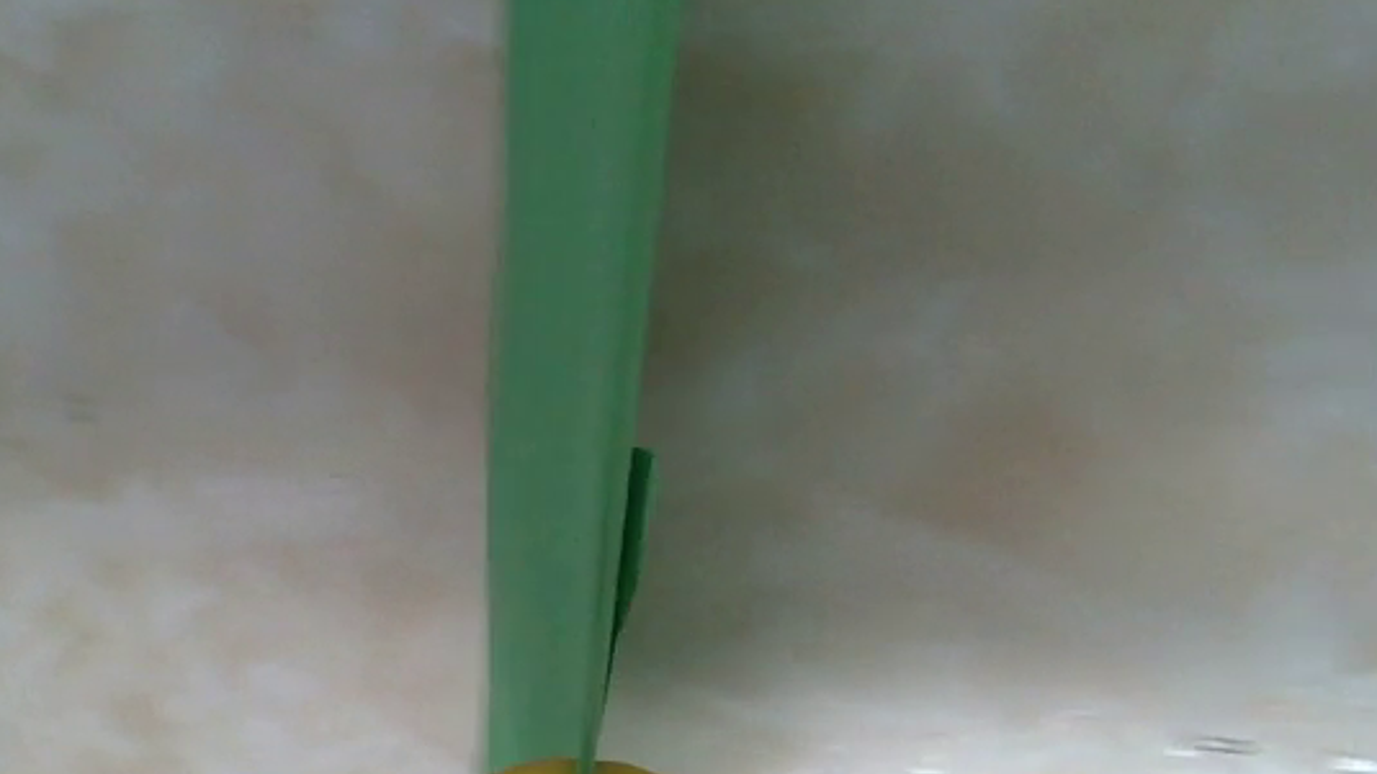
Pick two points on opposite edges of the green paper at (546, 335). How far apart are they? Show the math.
Real size ~ 2.4 cm
Endpoints: (495, 334), (642, 339)
Size in the image = sqrt((642 - 495)**2 + (339 - 334)**2) = 147 px
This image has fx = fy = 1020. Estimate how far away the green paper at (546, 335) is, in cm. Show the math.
Distance = focal length * real size / size in the image = 1020 * 2.4 / 147 = 16.7 cm
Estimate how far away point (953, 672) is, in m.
0.14
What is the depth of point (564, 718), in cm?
16.6
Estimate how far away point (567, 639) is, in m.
0.17
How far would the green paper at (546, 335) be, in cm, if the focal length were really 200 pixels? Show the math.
Distance = focal length * real size / size in the image = 200 * 2.4 / 147 = 3.3 cm
